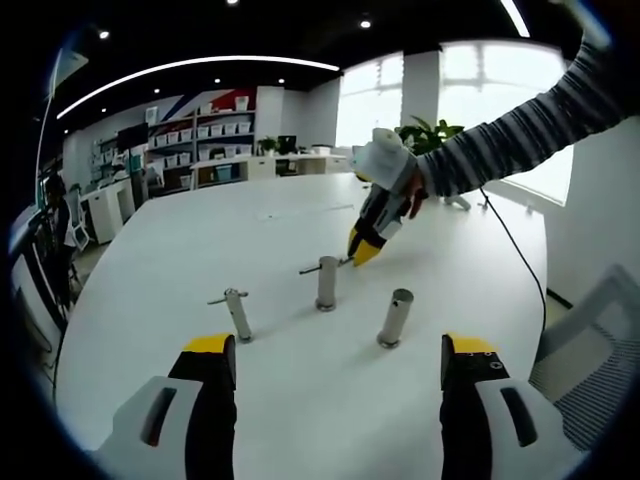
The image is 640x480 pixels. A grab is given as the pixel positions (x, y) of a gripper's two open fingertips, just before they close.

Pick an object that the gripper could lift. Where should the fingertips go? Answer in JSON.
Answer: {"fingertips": [[300, 285], [353, 279]]}

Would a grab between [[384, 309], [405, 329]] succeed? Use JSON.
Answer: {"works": true}

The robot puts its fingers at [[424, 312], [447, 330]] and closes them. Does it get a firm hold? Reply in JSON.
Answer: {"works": false, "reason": "misses"}

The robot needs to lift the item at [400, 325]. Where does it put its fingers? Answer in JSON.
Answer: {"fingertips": [[375, 312], [416, 324]]}

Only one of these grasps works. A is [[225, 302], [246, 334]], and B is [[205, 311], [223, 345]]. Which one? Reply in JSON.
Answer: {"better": "A", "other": "misses"}

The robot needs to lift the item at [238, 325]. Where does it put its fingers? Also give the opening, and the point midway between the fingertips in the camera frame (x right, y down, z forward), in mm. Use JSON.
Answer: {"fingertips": [[215, 322], [268, 306]], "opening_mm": 57, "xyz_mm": [-88, 67, 183]}

